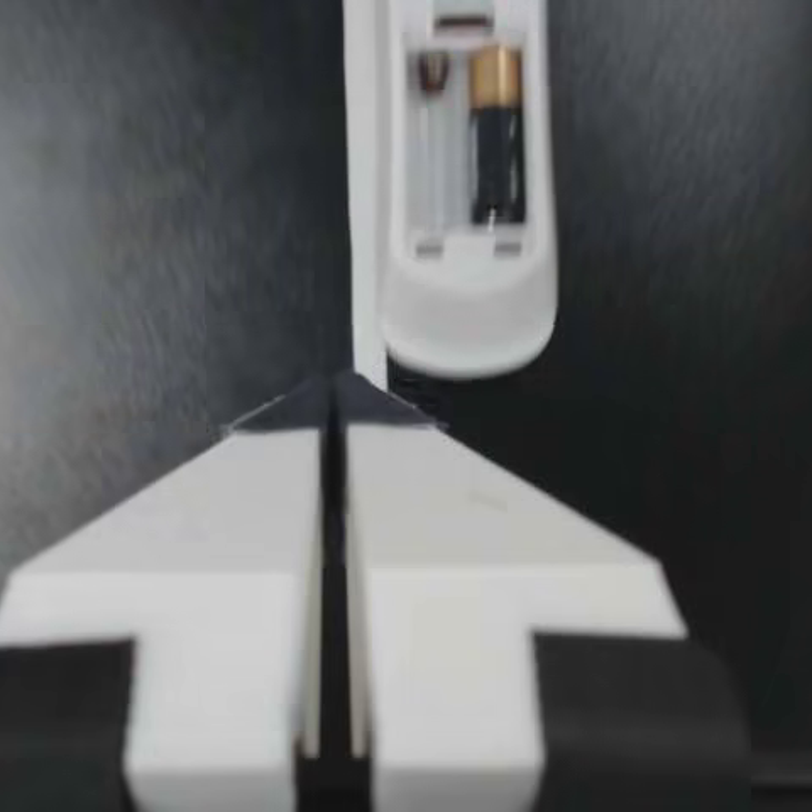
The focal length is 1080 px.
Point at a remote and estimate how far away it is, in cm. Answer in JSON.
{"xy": [462, 323], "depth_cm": 27.8}
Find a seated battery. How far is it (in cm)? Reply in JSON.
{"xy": [496, 137], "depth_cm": 27.6}
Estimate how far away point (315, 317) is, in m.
0.296
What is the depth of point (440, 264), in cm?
27.4
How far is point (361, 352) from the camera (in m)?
0.295
